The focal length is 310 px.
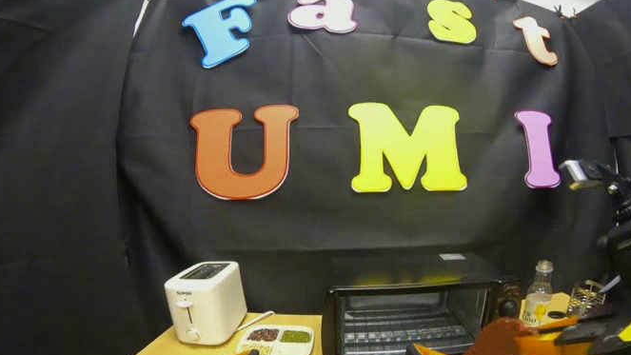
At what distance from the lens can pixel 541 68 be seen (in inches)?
33.85

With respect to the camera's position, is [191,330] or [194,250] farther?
[194,250]

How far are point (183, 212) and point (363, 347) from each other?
0.65 meters

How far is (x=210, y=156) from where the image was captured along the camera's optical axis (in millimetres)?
853

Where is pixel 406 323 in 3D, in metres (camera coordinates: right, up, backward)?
(0.195, -0.349, -0.559)

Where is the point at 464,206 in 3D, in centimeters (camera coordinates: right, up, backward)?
(44.0, -8.4, -81.8)

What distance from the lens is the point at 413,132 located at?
0.87 m

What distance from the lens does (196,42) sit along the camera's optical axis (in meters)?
0.90

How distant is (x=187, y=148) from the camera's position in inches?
33.84

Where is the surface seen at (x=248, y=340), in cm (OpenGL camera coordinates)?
(-15.0, -38.6, -55.1)

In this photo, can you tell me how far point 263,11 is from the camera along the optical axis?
91.0 cm

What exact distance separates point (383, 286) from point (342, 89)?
0.68 meters

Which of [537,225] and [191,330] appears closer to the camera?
[191,330]

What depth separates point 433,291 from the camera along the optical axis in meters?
0.42

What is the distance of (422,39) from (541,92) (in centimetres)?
47.7

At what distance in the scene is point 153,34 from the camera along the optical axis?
852 millimetres

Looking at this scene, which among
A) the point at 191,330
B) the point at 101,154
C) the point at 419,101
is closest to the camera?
the point at 191,330

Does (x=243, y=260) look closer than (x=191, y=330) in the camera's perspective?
No

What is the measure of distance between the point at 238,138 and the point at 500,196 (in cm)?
80.9

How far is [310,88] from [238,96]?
219mm

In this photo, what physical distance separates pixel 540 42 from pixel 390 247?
1127 millimetres

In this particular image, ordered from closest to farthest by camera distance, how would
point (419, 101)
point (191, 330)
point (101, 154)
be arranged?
point (191, 330)
point (101, 154)
point (419, 101)

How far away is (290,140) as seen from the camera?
865mm
